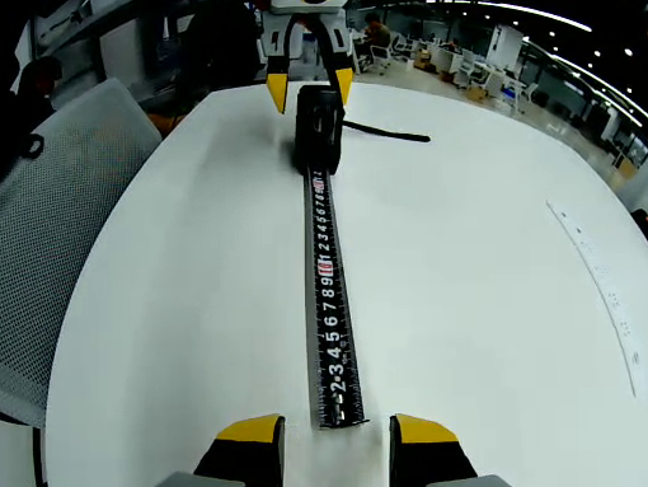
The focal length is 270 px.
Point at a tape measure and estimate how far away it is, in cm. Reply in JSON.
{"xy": [332, 357], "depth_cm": 14.9}
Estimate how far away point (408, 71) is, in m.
3.457
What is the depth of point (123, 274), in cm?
17.8
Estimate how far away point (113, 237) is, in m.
0.200
